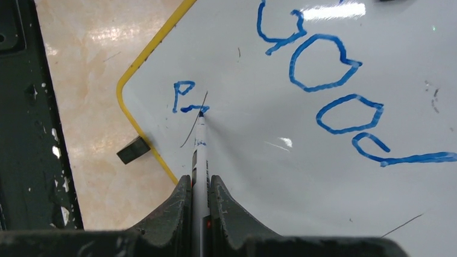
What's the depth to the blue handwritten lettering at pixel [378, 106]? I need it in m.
0.127 meters
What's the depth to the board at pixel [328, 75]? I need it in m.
0.132 meters
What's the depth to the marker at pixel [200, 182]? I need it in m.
0.121 meters
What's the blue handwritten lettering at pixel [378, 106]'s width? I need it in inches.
0.8 inches
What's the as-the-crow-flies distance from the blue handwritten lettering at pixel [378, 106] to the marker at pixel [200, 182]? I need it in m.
0.094 meters
